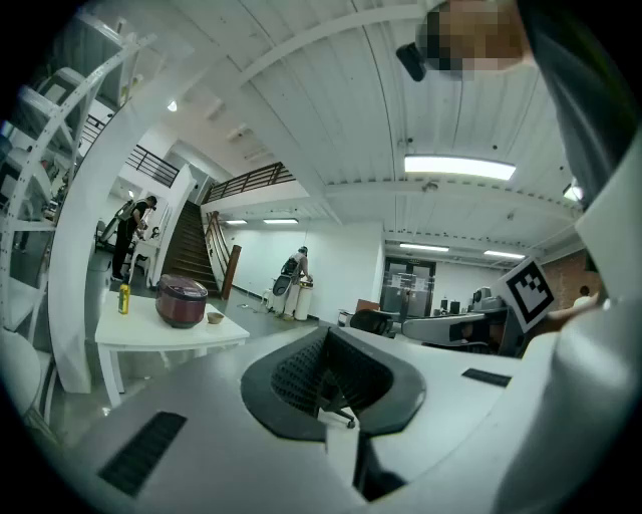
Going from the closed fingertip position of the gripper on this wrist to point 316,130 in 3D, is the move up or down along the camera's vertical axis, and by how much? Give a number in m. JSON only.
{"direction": "up", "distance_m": 1.568}

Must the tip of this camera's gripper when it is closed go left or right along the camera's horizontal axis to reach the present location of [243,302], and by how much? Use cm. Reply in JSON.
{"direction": "left", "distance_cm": 195.8}

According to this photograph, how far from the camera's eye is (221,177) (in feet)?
20.12

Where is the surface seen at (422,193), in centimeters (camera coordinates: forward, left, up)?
(189.1, -142.2, 89.6)

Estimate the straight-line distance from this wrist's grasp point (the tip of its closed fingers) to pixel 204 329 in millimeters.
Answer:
958

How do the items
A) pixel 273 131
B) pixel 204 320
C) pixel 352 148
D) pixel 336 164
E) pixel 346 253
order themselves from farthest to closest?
pixel 346 253 → pixel 336 164 → pixel 352 148 → pixel 273 131 → pixel 204 320

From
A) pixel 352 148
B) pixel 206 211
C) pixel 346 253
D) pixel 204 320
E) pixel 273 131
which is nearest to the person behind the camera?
pixel 204 320

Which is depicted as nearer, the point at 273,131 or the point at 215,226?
the point at 273,131

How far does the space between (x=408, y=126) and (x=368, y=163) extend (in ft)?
2.48

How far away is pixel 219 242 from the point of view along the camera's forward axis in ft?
12.10

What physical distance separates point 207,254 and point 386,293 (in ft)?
19.76

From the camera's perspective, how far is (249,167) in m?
6.76

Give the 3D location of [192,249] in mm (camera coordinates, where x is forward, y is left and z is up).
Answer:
(3283, 3557, 139)

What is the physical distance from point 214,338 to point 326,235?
134.13 inches

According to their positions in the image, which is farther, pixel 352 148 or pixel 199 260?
pixel 199 260

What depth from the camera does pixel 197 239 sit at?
3.69 m

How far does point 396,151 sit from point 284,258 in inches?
141.31

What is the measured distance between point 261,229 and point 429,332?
17.573 feet

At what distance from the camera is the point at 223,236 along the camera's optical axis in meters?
3.72

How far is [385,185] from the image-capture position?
2125 millimetres

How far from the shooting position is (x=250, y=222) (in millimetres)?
5247

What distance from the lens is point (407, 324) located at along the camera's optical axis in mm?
175

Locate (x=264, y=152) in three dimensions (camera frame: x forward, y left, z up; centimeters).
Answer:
(600.7, 284.1, 480.9)

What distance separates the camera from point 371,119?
1.25 meters

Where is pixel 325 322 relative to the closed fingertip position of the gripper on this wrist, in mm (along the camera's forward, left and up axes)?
(3148, -3, -1494)

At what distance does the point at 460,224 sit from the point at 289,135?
3612 millimetres

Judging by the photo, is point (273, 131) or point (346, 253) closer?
point (273, 131)
